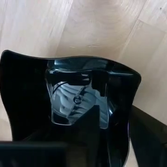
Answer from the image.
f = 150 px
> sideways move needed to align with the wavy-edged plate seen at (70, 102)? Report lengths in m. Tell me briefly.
Roughly 0.027 m to the left.
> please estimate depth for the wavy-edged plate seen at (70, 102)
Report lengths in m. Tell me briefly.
0.108 m, roughly.
